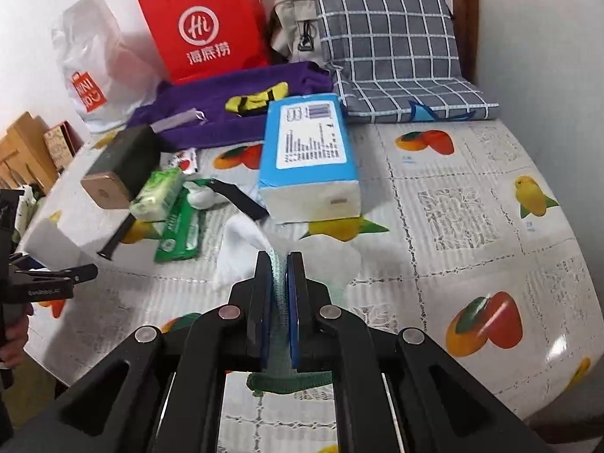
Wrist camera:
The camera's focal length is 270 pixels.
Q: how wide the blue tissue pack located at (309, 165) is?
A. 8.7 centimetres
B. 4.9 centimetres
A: A.
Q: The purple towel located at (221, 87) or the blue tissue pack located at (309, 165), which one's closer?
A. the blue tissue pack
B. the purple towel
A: A.
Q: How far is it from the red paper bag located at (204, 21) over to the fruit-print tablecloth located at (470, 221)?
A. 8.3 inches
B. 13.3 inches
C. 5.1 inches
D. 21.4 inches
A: D.
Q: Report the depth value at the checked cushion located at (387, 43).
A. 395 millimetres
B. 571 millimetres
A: A.
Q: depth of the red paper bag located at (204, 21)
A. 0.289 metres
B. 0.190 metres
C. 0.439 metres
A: C.
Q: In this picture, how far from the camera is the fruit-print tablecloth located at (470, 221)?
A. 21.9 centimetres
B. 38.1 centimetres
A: A.
